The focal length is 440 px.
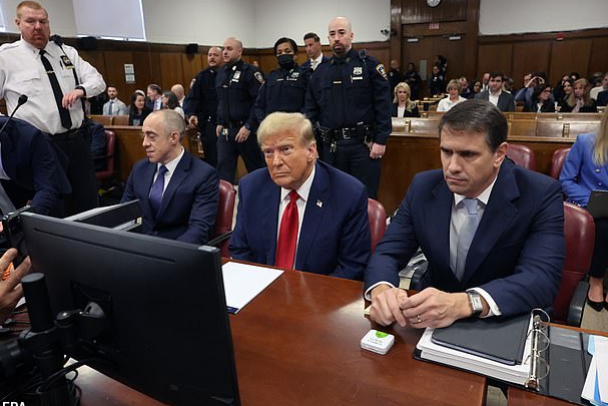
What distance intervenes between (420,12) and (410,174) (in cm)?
877

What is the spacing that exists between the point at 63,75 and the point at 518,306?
11.0 feet

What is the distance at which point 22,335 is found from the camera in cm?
74

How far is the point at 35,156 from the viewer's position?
2.55m

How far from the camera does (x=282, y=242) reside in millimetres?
1833

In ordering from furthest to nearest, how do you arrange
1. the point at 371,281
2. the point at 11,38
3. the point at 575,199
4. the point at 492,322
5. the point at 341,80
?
the point at 11,38, the point at 341,80, the point at 575,199, the point at 371,281, the point at 492,322

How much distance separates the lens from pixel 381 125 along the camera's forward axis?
11.9ft

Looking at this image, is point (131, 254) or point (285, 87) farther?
point (285, 87)

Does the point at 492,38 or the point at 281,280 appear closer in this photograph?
the point at 281,280

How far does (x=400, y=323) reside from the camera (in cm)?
118

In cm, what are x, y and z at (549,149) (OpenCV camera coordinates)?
(198, -43, 355)

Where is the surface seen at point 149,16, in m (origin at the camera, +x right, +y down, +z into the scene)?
(-3.52, -4.25, 9.99)

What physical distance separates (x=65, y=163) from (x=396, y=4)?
10.5m

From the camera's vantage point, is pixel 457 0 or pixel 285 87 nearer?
pixel 285 87

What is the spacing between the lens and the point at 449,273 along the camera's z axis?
1.57 m

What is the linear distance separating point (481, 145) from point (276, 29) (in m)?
12.4

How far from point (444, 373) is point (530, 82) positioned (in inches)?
339

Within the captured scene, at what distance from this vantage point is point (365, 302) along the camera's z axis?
4.40ft

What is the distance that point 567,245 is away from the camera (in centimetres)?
165

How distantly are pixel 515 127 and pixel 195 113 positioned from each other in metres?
3.97

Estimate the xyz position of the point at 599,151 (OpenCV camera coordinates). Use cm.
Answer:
(193, -33, 287)

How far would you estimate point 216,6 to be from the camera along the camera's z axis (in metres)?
11.6

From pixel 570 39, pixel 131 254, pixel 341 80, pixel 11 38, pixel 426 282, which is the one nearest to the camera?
pixel 131 254
